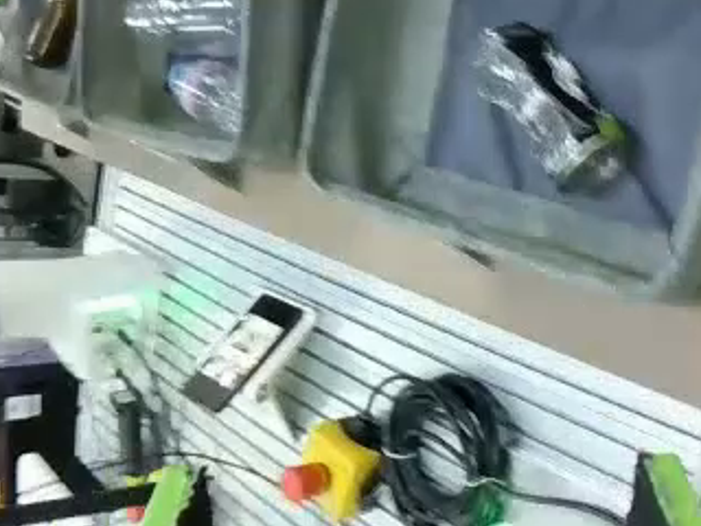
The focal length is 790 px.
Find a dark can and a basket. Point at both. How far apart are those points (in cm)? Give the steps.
Dark can: at (550, 106), depth ≈ 45.6 cm
Basket: at (366, 40), depth ≈ 55.3 cm
Gap across the image ≈ 13.1 cm
Depth gap = 55.3 − 45.6 = 9.7 cm
Total distance = √(gap across the image² + depth gap²) = √(13.1² + 9.7²) = 16.3 cm
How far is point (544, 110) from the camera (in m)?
0.46
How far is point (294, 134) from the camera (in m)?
0.65
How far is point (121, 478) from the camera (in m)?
1.12
